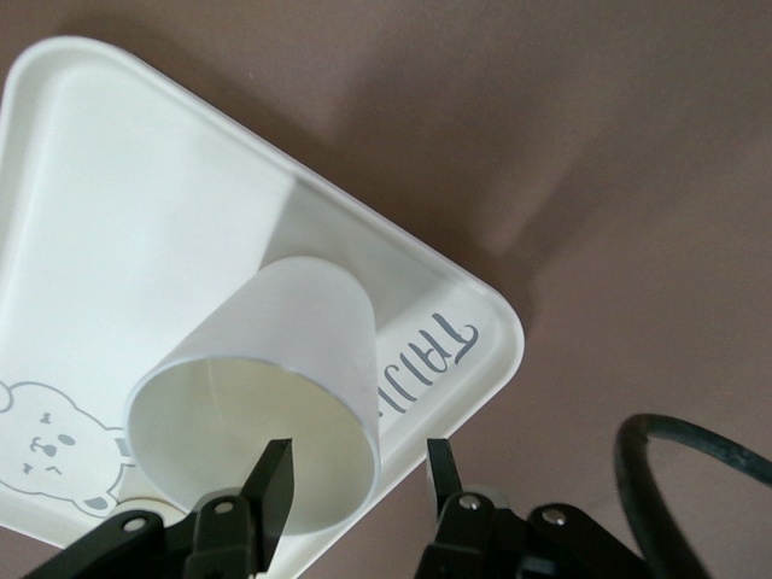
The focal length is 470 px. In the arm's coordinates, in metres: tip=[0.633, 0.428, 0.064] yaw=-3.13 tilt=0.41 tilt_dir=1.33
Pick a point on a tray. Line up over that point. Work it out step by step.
Tray: pixel (121, 240)
Spot straight below the gripper: (358, 461)
Offset right in the picture: about -0.109 m
Offset up in the picture: about 0.055 m
Picture right, in the arm's axes = (cos(yaw), sin(yaw)) = (cos(-3.13), sin(-3.13)) = (-1.000, -0.012)
Picture up, in the arm's axes = (-sin(yaw), cos(yaw)) = (0.012, -1.000)
Move = offset right * picture right + offset up * picture up = -0.109 * (-1.000, -0.012) + 0.055 * (0.012, -1.000) = (0.110, -0.054) m
Target = tip + move = (0.633, 0.428) + (0.110, -0.054) = (0.743, 0.374) m
Distance to move = sqrt(0.110^2 + (-0.054)^2) = 0.123 m
Lined up before the move (within 0.02 m)? 0.123 >= 0.02, so no
